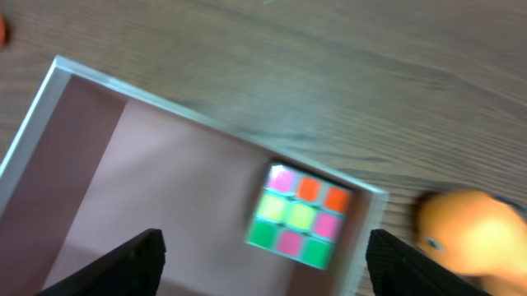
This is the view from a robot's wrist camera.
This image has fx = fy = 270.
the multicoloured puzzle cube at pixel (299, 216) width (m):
0.06
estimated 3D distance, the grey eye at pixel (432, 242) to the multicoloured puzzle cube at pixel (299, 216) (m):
0.12
